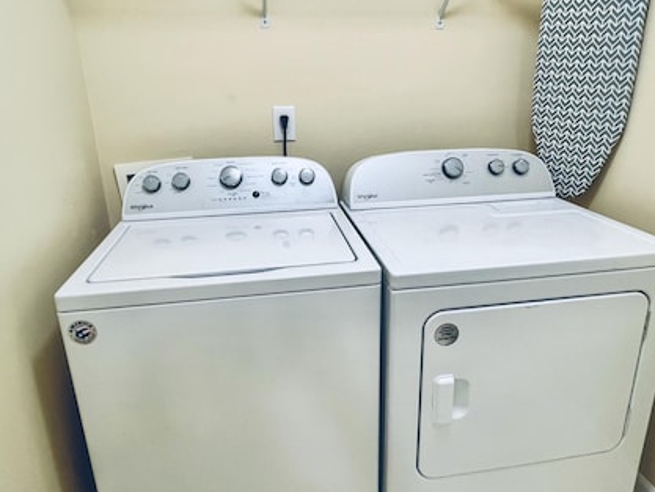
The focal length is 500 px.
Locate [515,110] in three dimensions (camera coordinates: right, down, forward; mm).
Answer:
(718, -514, 1821)

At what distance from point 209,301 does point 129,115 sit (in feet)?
2.91

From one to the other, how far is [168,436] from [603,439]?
112 cm

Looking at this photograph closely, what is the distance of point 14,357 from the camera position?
110 centimetres

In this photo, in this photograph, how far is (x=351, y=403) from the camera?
1212mm

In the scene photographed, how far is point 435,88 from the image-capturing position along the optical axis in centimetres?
176

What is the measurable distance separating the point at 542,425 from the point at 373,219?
71cm

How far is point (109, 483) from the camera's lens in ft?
4.03

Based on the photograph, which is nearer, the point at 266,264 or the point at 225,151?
the point at 266,264

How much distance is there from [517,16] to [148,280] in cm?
151

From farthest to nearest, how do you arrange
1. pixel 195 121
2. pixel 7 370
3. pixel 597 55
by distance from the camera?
pixel 195 121, pixel 597 55, pixel 7 370

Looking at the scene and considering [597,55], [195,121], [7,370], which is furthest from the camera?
[195,121]

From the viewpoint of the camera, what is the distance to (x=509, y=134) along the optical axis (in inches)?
73.1

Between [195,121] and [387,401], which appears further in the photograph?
[195,121]

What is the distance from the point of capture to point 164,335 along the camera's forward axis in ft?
3.59

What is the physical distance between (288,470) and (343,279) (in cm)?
52

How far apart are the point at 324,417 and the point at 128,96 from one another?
1164mm

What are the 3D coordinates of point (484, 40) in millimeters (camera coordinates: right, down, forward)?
(565, -739, 1718)

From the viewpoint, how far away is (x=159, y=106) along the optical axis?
1671mm

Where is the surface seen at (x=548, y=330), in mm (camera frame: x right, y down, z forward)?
(531, 202, 1164)

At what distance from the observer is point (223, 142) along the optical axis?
1.74 metres

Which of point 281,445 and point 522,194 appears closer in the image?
point 281,445

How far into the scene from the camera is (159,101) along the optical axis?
167 centimetres
